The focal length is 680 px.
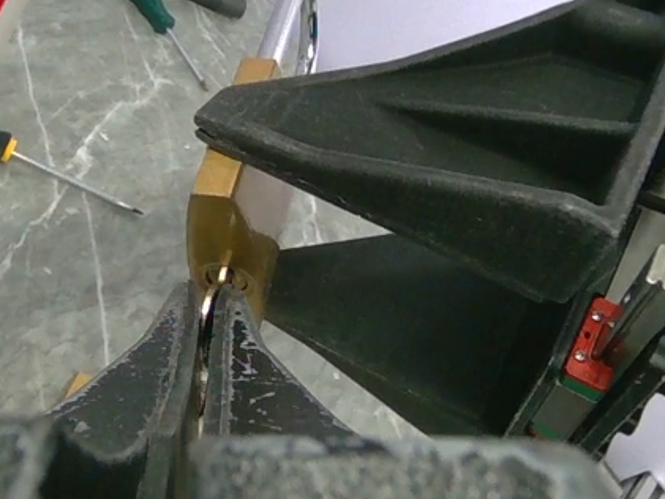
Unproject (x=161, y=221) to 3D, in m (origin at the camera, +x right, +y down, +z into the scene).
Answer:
(-0.125, -0.020, 0.488)

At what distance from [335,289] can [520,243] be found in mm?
77

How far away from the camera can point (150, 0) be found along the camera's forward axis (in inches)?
24.51

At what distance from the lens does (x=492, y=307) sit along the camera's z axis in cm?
18.4

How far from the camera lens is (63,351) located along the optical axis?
0.379 m

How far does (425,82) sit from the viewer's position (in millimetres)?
142

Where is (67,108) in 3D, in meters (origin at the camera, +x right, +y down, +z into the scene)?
(-0.201, -0.107, 0.491)

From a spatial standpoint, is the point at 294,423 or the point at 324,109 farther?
the point at 324,109

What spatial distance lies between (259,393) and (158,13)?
23.88 inches

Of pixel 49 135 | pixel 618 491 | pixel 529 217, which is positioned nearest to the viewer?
pixel 529 217

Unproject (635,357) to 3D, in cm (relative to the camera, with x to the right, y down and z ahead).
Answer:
(5.3, 1.9, 12.9)

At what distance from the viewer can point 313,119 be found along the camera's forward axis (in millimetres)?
136

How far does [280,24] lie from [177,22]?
0.533 m

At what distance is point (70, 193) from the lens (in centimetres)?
44.7

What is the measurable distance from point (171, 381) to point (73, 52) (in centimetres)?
51.3

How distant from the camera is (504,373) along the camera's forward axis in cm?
17.4

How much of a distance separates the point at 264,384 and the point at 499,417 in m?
0.093

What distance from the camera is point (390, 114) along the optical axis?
0.452 ft

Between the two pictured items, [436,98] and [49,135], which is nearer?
[436,98]

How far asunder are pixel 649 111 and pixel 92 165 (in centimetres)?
42.5

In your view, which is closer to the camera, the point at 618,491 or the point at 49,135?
the point at 49,135

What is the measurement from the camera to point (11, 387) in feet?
1.138

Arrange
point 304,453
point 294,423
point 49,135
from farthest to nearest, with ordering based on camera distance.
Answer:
point 49,135 > point 294,423 > point 304,453
